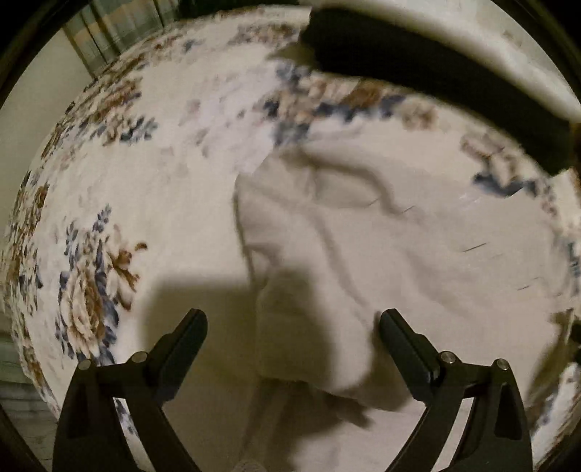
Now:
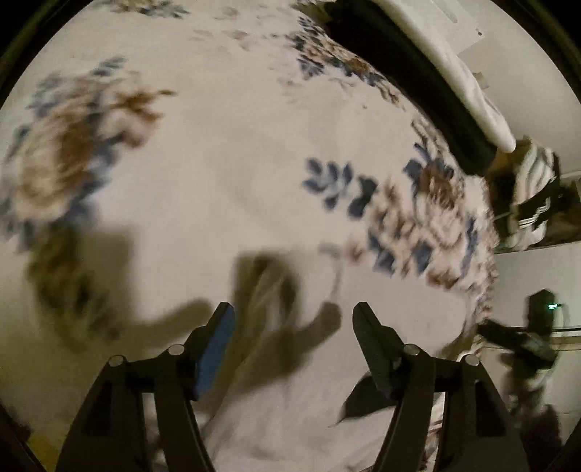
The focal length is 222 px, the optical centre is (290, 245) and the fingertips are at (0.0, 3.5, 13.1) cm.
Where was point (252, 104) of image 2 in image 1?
[212, 235]
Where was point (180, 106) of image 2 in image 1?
[153, 261]
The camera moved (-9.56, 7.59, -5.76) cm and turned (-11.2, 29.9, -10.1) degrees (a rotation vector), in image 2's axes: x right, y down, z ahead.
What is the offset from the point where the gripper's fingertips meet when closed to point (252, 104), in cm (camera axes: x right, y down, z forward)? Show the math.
Match in image 1: (212, 235)
Lens distortion: large, but it has little effect on this depth
With the camera's turn undone = (212, 235) rotated by (11.2, -29.9, 10.1) degrees = (34, 140)
Parallax in x = 34 - 252 = -218 px
Pixels from centre = 34 - 290 = -256 px
Depth = (focal length × move right - pixels from centre × move ahead) / parallax = (222 × (-9.56) - (-256) × (-5.76)) / (-218) = (-2122.32 - 1474.56) / (-218) = -3596.88 / (-218) = 16.5 cm
Right of the camera ≈ -3.3 cm
Down from the camera ≈ -12.4 cm
Offset = (right, down, depth) - fingertips = (-3.3, -12.4, 16.5) - (0.0, 3.5, 13.1) = (-3.3, -15.9, 3.4) cm
Between the fingers? no
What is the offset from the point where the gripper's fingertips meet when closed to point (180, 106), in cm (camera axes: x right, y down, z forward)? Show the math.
Match in image 1: (153, 261)
Lens distortion: large, but it has little effect on this depth
With the camera's turn undone = (153, 261) rotated by (11.2, -29.9, 10.1) degrees = (-125, 151)
Parallax in x = -125 - 180 = -305 px
Pixels from centre = -125 - 290 = -415 px
Depth = (focal length × move right - pixels from centre × move ahead) / parallax = (222 × (-9.56) - (-415) × (-5.76)) / (-305) = (-2122.32 - 2390.4) / (-305) = -4512.72 / (-305) = 14.8 cm
Right of the camera ≈ -9.6 cm
Down from the camera ≈ -12.1 cm
Offset = (right, down, depth) - fingertips = (-9.6, -12.1, 14.8) - (0.0, 3.5, 13.1) = (-9.6, -15.6, 1.7) cm
Between the fingers? no
